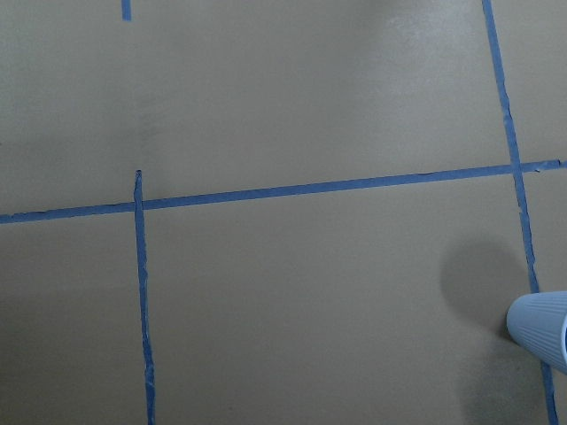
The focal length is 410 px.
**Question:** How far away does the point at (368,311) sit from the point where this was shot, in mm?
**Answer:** 421 mm

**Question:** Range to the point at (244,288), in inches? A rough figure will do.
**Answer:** 17 in

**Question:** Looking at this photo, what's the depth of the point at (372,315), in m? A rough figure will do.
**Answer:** 0.42 m

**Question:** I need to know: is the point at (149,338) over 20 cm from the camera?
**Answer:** yes

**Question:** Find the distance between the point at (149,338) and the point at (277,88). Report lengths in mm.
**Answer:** 294 mm

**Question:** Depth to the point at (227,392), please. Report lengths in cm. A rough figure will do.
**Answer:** 41 cm

